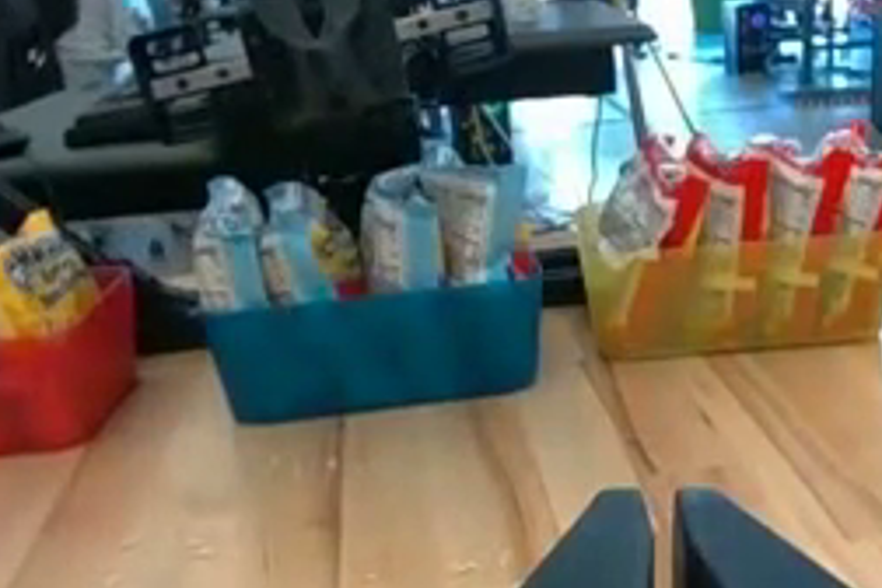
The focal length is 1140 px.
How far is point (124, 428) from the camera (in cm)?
62.4
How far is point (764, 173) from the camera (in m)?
0.64
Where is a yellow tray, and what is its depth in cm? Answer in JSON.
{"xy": [754, 295], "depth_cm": 64.8}
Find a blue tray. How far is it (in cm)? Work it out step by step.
Position in the image: (425, 344)
Edges: (221, 371), (538, 334)
Apparent size = √((538 - 221)² + (371 - 334)²) = 319 px
True size ≈ 16.8 cm
Distance from the camera = focal length × true size / apparent size = 1140 × 16.8 / 319 = 60.0 cm
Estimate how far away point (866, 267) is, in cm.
64.5
